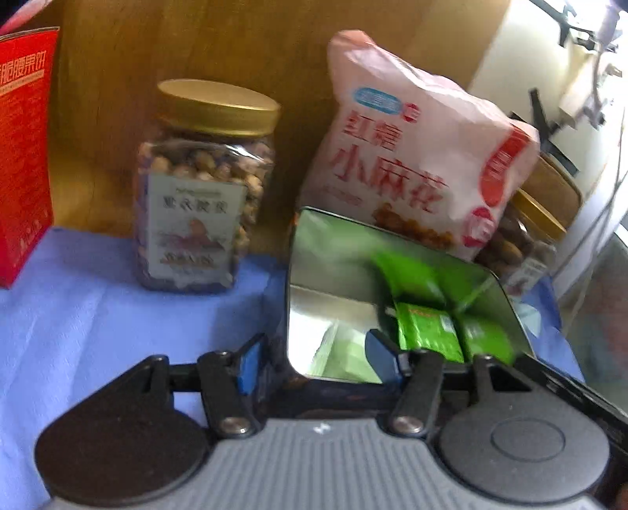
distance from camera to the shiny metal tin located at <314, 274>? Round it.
0.25 m
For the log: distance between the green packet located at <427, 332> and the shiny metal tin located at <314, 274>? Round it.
0.12 m
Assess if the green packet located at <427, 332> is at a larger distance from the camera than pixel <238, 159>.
Yes
